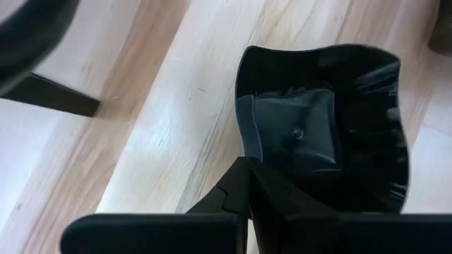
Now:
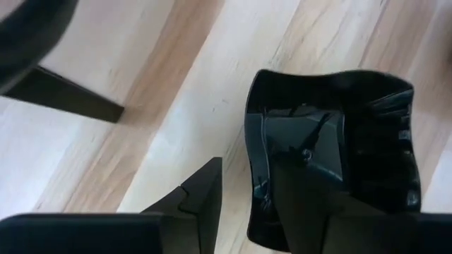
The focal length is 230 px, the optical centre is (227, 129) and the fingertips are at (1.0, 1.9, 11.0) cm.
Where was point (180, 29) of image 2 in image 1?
[153, 19]
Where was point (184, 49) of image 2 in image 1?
[158, 39]
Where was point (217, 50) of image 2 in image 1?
[191, 38]
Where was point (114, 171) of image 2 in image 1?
[94, 165]
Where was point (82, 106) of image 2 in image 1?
[58, 102]
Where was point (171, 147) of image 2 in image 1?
[150, 138]
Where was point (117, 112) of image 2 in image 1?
[93, 106]
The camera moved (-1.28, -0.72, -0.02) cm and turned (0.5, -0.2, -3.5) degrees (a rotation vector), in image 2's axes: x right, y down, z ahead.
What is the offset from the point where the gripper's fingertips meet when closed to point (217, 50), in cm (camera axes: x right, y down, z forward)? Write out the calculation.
In image 1: (191, 38)
Lens distortion: small
Corrected for the turn = (191, 38) rotated by (-0.5, 0.2, 3.5) degrees = (197, 38)
Parallax in x = 197 - 217 = -20 px
Pixels from centre = 197 - 227 = -30 px
Depth = (focal length * move right - pixels from centre * move ahead) / parallax = (230 * (-1.28) - (-30) * (-0.02)) / (-20) = (-294.4 - 0.6) / (-20) = -295 / (-20) = 14.8 cm
Right of the camera = (x - centre x) * depth / focal length = (217 - 227) * 14.8 / 230 = -0.6 cm
Down from the camera = (y - centre y) * depth / focal length = (50 - 129) * 14.8 / 230 = -5.1 cm
Offset = (right, down, depth) - fingertips = (-0.6, -5.1, 14.8) - (1.0, 1.9, 11.0) = (-1.6, -7.0, 3.8) cm
Between the fingers? no
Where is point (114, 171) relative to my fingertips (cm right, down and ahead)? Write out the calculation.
In image 1: (94, 165)
Lens distortion: small
Corrected for the turn = (94, 165) rotated by (-0.5, 0.2, 3.5) degrees = (93, 159)
Parallax in x = 93 - 114 = -21 px
Pixels from centre = 93 - 227 = -134 px
Depth = (focal length * move right - pixels from centre * move ahead) / parallax = (230 * (-1.28) - (-134) * (-0.02)) / (-21) = (-294.4 - 2.68) / (-21) = -297.08 / (-21) = 14.1 cm
Right of the camera = (x - centre x) * depth / focal length = (114 - 227) * 14.1 / 230 = -6.9 cm
Down from the camera = (y - centre y) * depth / focal length = (171 - 129) * 14.1 / 230 = 2.6 cm
Offset = (right, down, depth) - fingertips = (-6.9, 2.6, 14.1) - (1.0, 1.9, 11.0) = (-7.9, 0.7, 3.1) cm
Between the fingers? no
